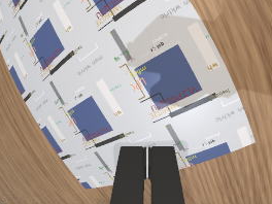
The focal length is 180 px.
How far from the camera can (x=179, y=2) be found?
0.11 metres

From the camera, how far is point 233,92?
11.7 cm

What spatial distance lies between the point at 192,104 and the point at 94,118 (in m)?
0.09

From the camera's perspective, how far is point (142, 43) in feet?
0.42

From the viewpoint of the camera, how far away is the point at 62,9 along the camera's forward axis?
0.453 feet

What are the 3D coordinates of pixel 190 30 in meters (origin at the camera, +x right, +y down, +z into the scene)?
(0.037, -0.049, 0.113)

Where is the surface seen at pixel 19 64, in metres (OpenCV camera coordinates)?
(-0.137, -0.043, 0.180)

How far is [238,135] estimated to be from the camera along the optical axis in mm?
127

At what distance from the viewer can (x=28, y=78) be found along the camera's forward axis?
182 millimetres

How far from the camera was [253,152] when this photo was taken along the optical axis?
12.7 centimetres

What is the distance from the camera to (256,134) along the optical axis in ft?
0.40

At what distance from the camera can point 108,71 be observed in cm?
14.5

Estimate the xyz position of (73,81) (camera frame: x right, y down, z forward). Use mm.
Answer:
(-58, -19, 160)
